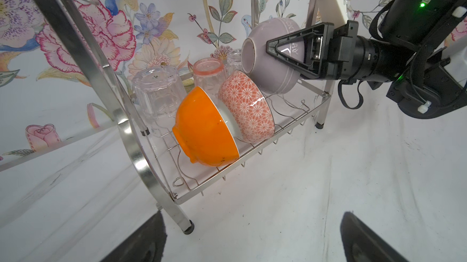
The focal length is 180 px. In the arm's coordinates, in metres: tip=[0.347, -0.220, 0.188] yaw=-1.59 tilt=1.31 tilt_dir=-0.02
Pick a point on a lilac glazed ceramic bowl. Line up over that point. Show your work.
Lilac glazed ceramic bowl: at (263, 77)
Spot straight below the gripper: below the image
Error right in the image ≈ 0.019 m
Error up in the image ≈ 0.207 m
Image right, in the arm's axes = (cos(yaw), sin(yaw)) = (cos(-1.59), sin(-1.59)) = (-0.019, -1.000)
Image up, in the arm's axes = (-sin(yaw), cos(yaw)) = (1.000, -0.019)
Move = error right × image right + error up × image up = 0.019 × (-0.019, -1.000) + 0.207 × (1.000, -0.019) = (0.207, -0.023) m
Goal = tip + move = (0.347, -0.220) + (0.207, -0.023) = (0.554, -0.243) m
Length of the move = √(0.207² + (-0.023)²) = 0.208 m
Lined up to begin with (within 0.02 m)? 0.208 ≥ 0.02, so no
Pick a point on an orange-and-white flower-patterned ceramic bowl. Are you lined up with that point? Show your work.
Orange-and-white flower-patterned ceramic bowl: at (249, 105)
Spot straight below the gripper: below the image
Error right in the image ≈ -0.003 m
Error up in the image ≈ 0.157 m
Image right, in the arm's axes = (cos(yaw), sin(yaw)) = (cos(-1.59), sin(-1.59)) = (-0.019, -1.000)
Image up, in the arm's axes = (-sin(yaw), cos(yaw)) = (1.000, -0.019)
Move = error right × image right + error up × image up = -0.003 × (-0.019, -1.000) + 0.157 × (1.000, -0.019) = (0.157, 0.000) m
Goal = tip + move = (0.347, -0.220) + (0.157, 0.000) = (0.504, -0.220) m
Length of the move = √(0.157² + 0.000²) = 0.157 m
Lined up (within 0.02 m)? 0.157 ≥ 0.02, so no
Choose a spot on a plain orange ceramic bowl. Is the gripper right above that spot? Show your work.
Plain orange ceramic bowl: at (204, 129)
Spot straight below the gripper: below the image
Error right in the image ≈ -0.056 m
Error up in the image ≈ 0.119 m
Image right, in the arm's axes = (cos(yaw), sin(yaw)) = (cos(-1.59), sin(-1.59)) = (-0.019, -1.000)
Image up, in the arm's axes = (-sin(yaw), cos(yaw)) = (1.000, -0.019)
Move = error right × image right + error up × image up = -0.056 × (-0.019, -1.000) + 0.119 × (1.000, -0.019) = (0.120, 0.054) m
Goal = tip + move = (0.347, -0.220) + (0.120, 0.054) = (0.467, -0.166) m
Length of the move = √(0.120² + 0.054²) = 0.132 m
Lined up (within 0.02 m)? 0.132 ≥ 0.02, so no
